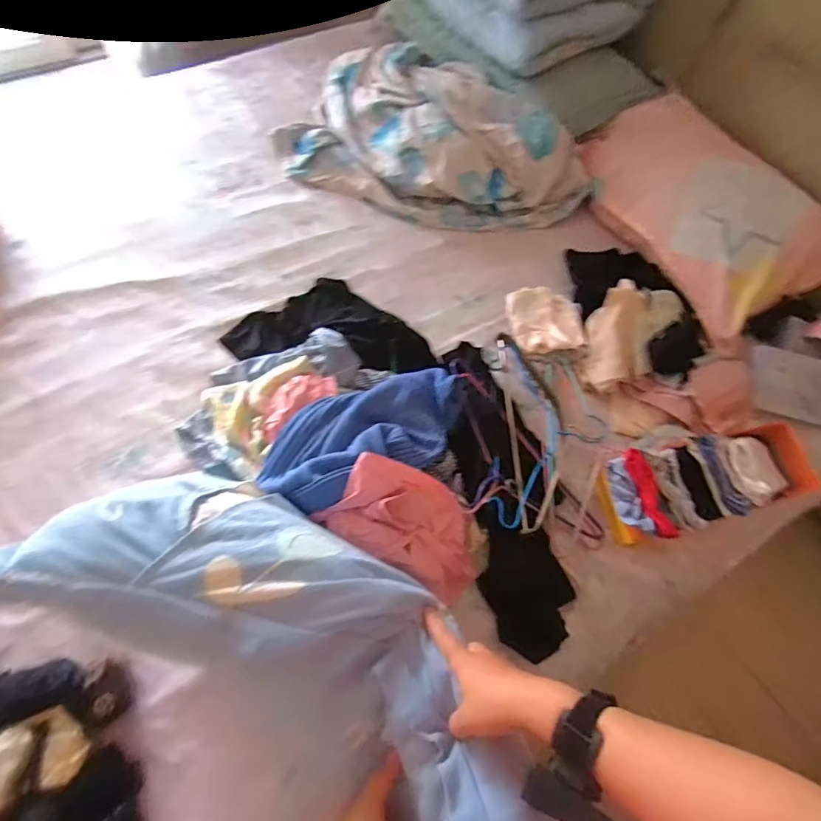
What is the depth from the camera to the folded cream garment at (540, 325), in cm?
108.2
